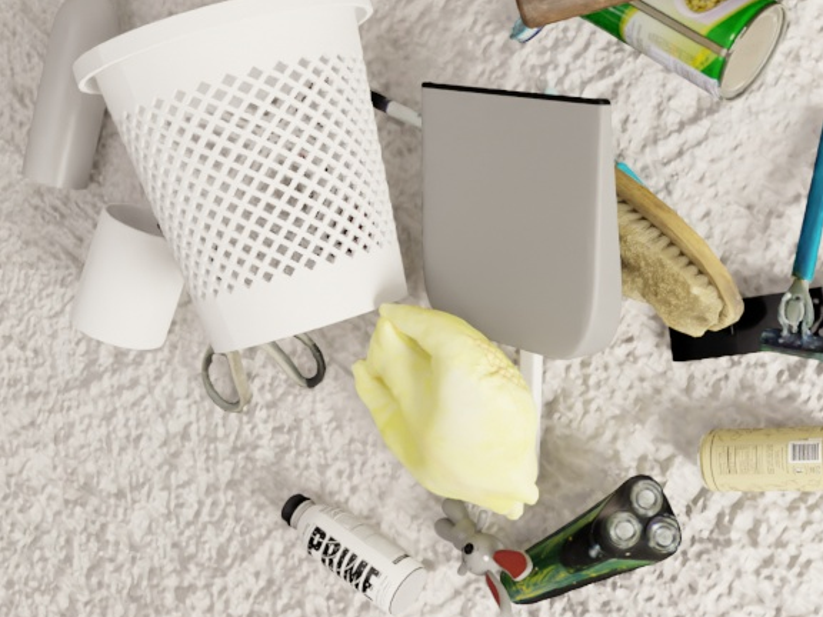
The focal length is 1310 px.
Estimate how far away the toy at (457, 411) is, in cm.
84.9
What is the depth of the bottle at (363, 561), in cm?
93.2
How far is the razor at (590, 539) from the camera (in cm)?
83.3
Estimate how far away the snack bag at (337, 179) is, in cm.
95.1
